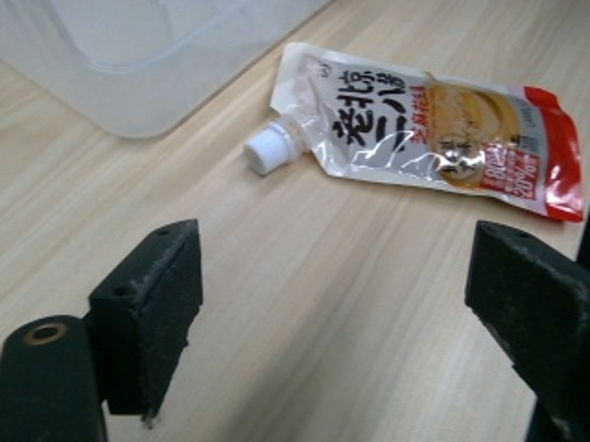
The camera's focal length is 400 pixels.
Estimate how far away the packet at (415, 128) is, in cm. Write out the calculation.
True size ≈ 15.5 cm
Edge pixels: (274, 107), (578, 153)
Apparent size = √((578 − 274)² + (153 − 107)²) = 307 px
Distance = focal length × true size ÷ apparent size = 400 × 15.5 ÷ 307 = 20.2 cm
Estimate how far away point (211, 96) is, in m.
0.213
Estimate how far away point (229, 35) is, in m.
0.183
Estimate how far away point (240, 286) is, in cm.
16.2
